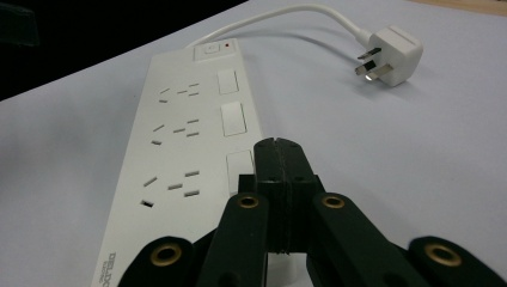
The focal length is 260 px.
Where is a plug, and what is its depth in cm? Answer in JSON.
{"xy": [391, 57], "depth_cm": 18.6}
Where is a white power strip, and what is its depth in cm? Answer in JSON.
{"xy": [196, 134], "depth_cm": 16.1}
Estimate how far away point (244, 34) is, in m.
0.31
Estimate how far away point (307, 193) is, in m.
0.07
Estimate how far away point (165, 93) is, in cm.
20.0
